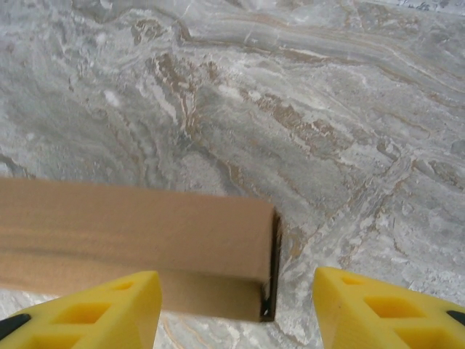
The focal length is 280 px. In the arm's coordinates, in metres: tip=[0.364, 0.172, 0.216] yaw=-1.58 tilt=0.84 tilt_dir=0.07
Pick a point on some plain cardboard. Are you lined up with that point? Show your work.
Plain cardboard: pixel (215, 254)
Going straight down, the gripper lands at: (241, 284)
Gap right in the picture ≈ -0.010 m
Gap up in the picture ≈ 0.012 m
Picture right, in the arm's axes = (cos(yaw), sin(yaw)) = (cos(-1.58), sin(-1.58)) = (-0.009, -1.000)
Picture up, in the arm's axes = (-sin(yaw), cos(yaw)) = (1.000, -0.009)
Move = gap right × picture right + gap up × picture up = -0.010 × (-0.009, -1.000) + 0.012 × (1.000, -0.009) = (0.012, 0.010) m
Goal = tip + move = (0.364, 0.172) + (0.012, 0.010) = (0.376, 0.182) m
Length of the move = √(0.012² + 0.010²) = 0.016 m
Lined up (within 0.02 m)? 0.016 < 0.02, so yes
